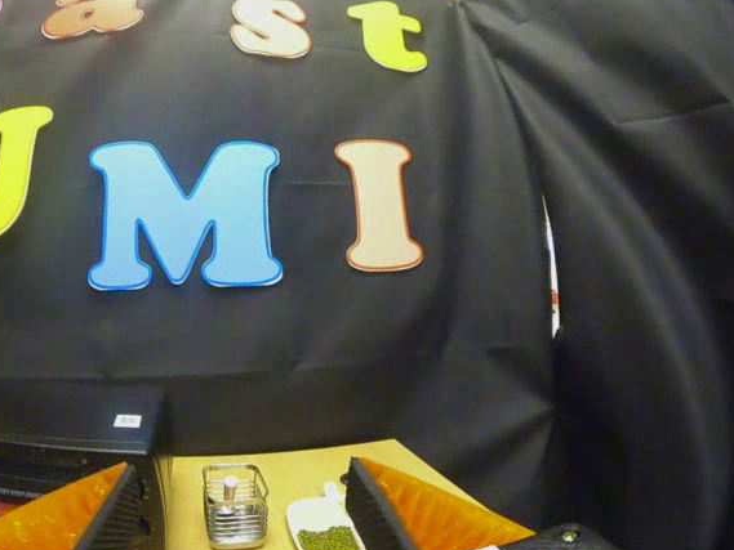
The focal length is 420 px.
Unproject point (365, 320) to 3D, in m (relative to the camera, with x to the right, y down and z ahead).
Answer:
(-0.001, 0.092, 0.752)

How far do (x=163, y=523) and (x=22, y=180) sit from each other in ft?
2.172

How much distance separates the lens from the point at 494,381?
0.821 meters

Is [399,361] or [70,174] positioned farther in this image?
[399,361]

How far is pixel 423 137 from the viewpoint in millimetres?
844

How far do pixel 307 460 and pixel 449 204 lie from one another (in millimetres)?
619

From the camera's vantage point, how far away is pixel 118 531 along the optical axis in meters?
0.084

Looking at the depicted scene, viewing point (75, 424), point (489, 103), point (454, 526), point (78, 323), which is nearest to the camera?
point (454, 526)

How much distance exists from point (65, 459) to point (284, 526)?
0.988ft

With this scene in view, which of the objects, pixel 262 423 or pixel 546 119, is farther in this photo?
pixel 546 119

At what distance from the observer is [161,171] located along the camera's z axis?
2.054 ft

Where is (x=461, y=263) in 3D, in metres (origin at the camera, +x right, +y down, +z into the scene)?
(0.196, -0.028, 0.838)

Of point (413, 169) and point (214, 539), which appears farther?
point (413, 169)

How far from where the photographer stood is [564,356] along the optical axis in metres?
0.802

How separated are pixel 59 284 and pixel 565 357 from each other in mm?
985

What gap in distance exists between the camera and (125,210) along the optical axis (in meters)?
0.597

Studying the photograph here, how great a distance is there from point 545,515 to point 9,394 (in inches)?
44.79

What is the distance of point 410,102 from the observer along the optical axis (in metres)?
0.847

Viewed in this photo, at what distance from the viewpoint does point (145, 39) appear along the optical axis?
0.629m

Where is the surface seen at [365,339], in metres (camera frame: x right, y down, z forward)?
(0.000, 0.132, 0.749)

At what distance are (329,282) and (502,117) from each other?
1.978 feet

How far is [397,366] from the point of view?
0.772 metres

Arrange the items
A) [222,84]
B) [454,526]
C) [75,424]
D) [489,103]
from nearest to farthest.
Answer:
[454,526], [75,424], [222,84], [489,103]
